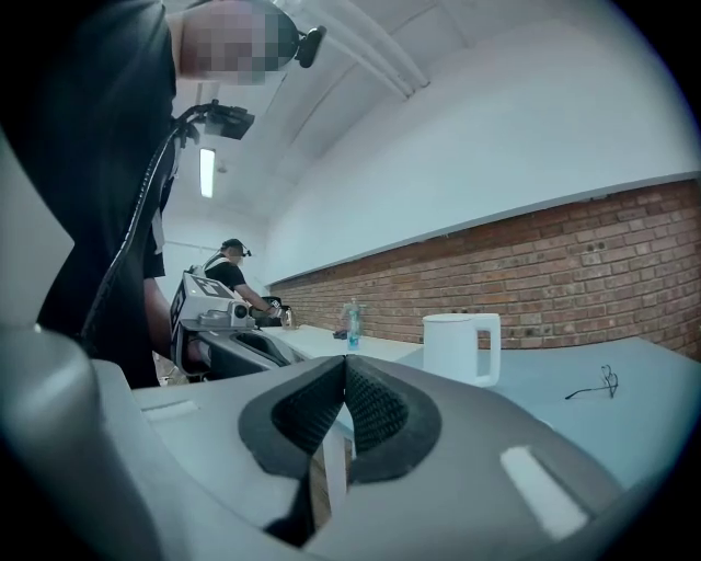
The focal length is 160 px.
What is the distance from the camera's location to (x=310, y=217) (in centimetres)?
213.2

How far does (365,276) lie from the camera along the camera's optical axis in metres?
1.43

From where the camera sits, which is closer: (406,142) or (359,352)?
(359,352)

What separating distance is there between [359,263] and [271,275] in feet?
8.17

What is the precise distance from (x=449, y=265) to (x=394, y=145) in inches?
41.61

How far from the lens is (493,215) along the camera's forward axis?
2.086 ft

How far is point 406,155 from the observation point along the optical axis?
1.04m

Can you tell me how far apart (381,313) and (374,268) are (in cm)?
37.4

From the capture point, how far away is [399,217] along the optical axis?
1.06 metres

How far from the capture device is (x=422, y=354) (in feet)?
2.56

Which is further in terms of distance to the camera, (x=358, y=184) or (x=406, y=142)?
(x=358, y=184)

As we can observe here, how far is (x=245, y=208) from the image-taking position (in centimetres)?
347.8

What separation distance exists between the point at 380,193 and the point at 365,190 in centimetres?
20.3

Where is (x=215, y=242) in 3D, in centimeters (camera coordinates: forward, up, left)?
(318.8, 74.0, 310.2)

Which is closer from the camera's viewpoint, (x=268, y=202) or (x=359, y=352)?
(x=359, y=352)

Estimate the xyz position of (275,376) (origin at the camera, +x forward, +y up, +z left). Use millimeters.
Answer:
(71, -50, 36)

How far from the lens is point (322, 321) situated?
1854mm
